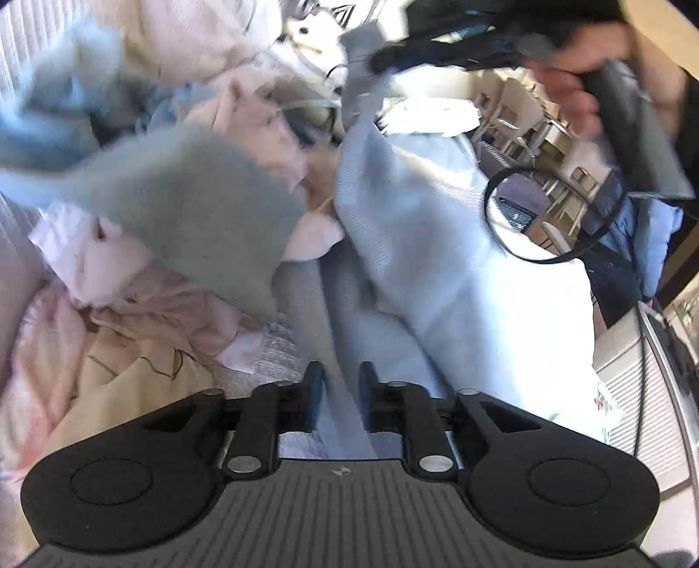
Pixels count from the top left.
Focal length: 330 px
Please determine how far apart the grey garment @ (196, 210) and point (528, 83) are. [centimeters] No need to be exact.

About 377 cm, straight-line.

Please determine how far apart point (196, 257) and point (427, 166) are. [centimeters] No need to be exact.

About 41 cm, straight-line.

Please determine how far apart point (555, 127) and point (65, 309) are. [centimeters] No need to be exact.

About 273 cm, straight-line.

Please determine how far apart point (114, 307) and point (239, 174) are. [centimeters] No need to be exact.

About 9 cm, straight-line.

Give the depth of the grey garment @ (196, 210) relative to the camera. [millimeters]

About 134 mm.

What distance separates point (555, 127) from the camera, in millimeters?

Around 1820 mm.

